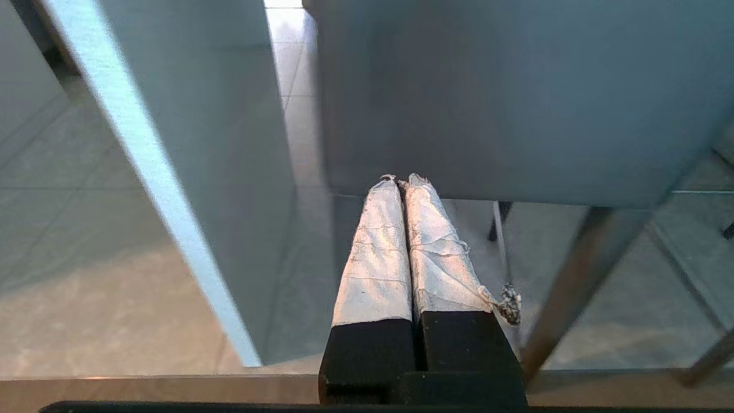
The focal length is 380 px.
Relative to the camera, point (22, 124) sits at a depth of 140 centimeters.
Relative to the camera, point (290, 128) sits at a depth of 152 centimeters.
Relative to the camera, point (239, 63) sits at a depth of 69 centimeters.
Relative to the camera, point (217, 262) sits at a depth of 58 centimeters.
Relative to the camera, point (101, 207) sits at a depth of 119 centimeters.
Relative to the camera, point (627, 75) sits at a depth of 31 centimeters.
